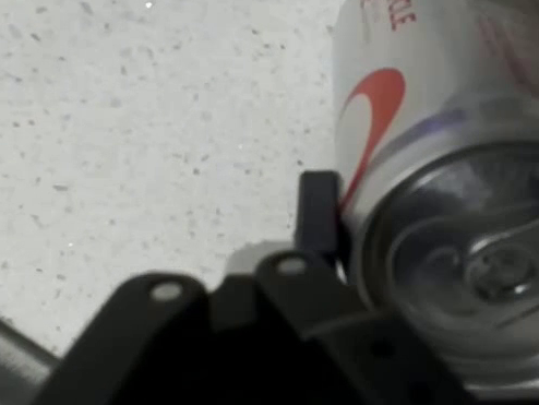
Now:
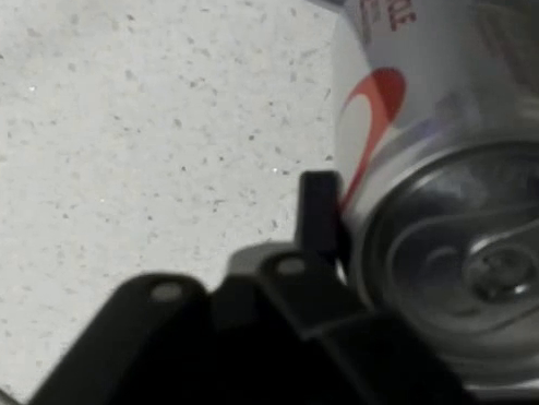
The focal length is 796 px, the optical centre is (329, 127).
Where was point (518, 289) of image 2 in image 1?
moved
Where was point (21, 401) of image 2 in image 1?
out of view
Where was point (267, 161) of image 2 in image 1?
hidden
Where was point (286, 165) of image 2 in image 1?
hidden
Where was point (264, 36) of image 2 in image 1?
out of view
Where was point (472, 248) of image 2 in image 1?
moved
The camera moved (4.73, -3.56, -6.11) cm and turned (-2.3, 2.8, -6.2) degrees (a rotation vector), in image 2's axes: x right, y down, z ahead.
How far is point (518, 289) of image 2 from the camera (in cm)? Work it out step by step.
Same point in image 1: it moved, so can't triangulate
Depth by eye ≈ 14.5 cm
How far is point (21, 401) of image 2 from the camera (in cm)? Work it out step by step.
Same point in image 1: out of view, so can't triangulate
Depth by eye ≈ 36.5 cm
